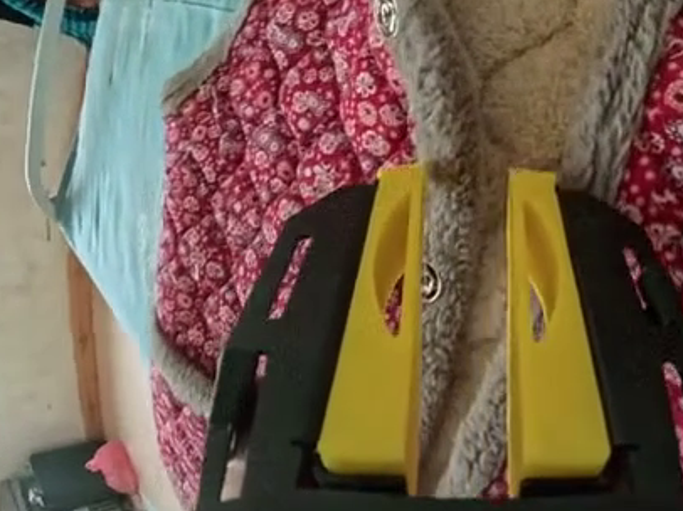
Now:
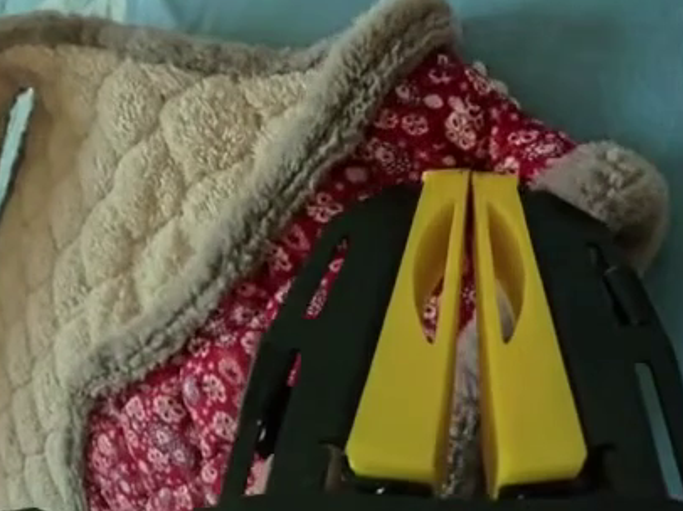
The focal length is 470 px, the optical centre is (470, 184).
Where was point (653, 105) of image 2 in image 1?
out of view
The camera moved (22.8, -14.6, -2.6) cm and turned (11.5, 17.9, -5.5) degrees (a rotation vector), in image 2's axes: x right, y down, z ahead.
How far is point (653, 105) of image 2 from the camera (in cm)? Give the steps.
In image 1: out of view, so can't triangulate
Depth ≈ 19.0 cm
